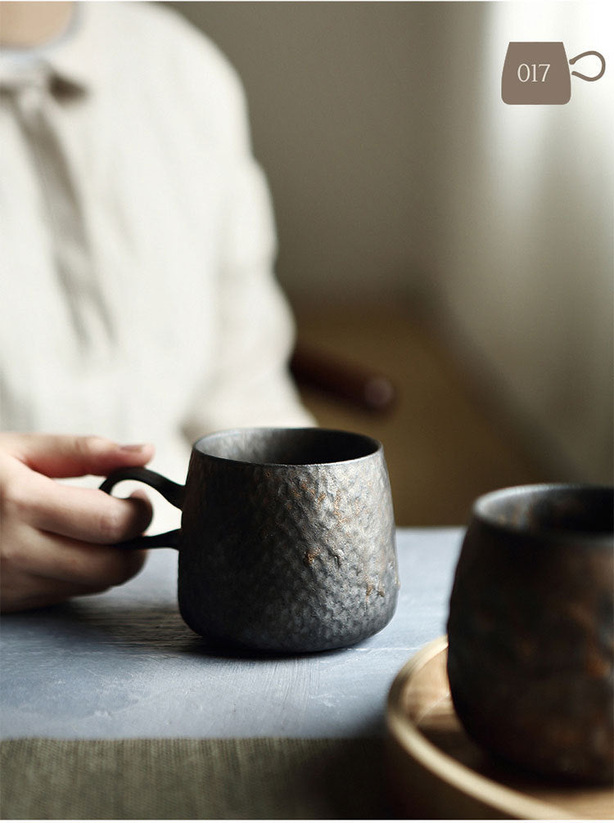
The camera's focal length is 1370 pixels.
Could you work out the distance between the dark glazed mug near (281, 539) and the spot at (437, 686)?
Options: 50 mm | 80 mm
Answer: 80 mm
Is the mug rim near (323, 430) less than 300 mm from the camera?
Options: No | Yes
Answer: No
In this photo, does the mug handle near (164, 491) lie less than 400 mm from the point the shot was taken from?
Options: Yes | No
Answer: No
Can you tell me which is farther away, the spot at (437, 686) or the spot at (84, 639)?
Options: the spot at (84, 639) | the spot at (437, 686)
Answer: the spot at (84, 639)
